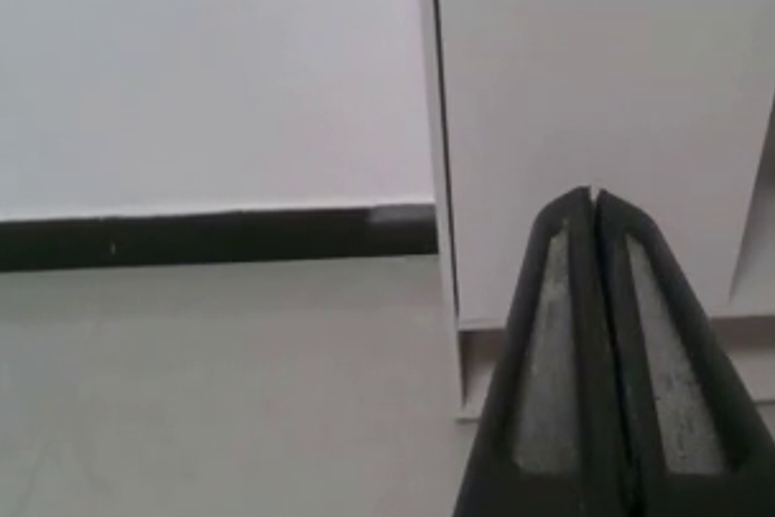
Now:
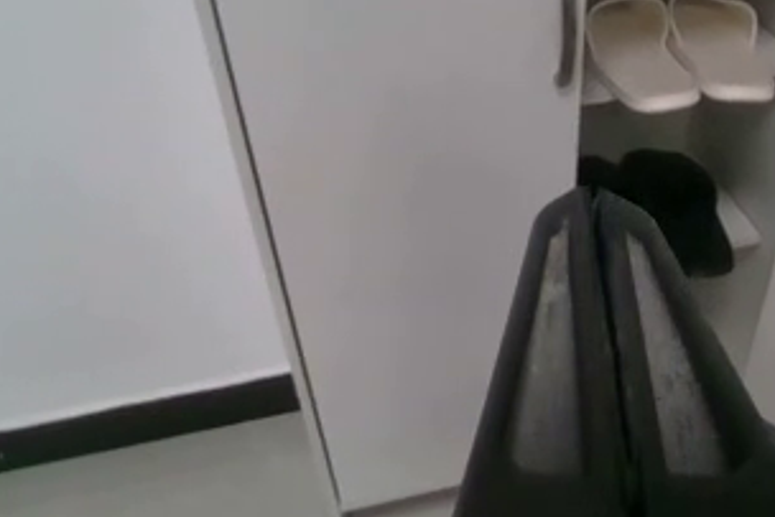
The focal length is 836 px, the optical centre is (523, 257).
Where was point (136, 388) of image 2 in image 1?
[257, 194]
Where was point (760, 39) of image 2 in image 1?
out of view
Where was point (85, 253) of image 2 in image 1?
[225, 9]
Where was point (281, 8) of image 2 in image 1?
out of view
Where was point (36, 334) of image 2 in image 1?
[164, 105]
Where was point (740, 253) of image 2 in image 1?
out of view
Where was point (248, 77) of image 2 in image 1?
out of view
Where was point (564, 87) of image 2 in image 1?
out of view
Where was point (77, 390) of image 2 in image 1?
[197, 185]
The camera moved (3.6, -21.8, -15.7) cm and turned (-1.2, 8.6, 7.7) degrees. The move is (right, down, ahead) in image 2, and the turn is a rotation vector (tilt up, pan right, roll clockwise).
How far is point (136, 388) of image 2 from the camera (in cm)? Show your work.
In image 1: (257, 194)
Lens distortion: small
With the camera's turn undone = (257, 194) rotated by (1.2, -8.6, -7.7) degrees = (103, 219)
Disparity in y = 219 − 388 = -169 px
Pixels from centre = 219 − 257 = -38 px
Depth = (focal length × move down − pixels from centre × move ahead) ÷ disparity = (836 × (-21.8) − (-38) × (-15.7)) ÷ (-169) = (-18224.8 − 596.6) ÷ (-169) = -18821.4 ÷ (-169) = 111.4 cm
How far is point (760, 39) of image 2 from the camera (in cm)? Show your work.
In image 1: out of view, so can't triangulate
Estimated depth ≈ 83.3 cm
